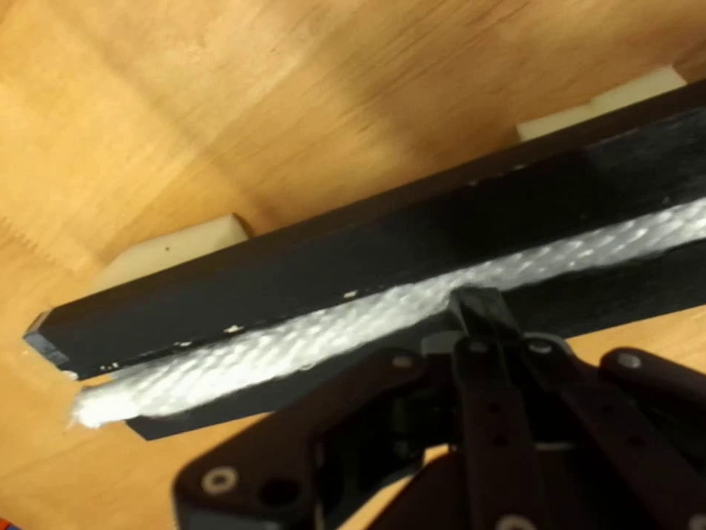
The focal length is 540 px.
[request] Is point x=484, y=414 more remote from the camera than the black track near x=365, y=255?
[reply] No
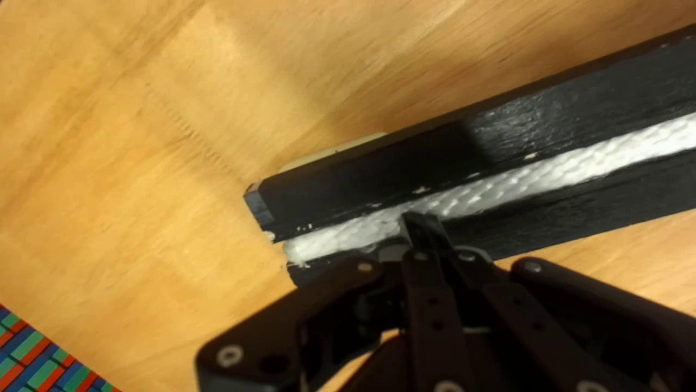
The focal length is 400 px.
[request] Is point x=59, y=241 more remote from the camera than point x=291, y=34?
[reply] Yes
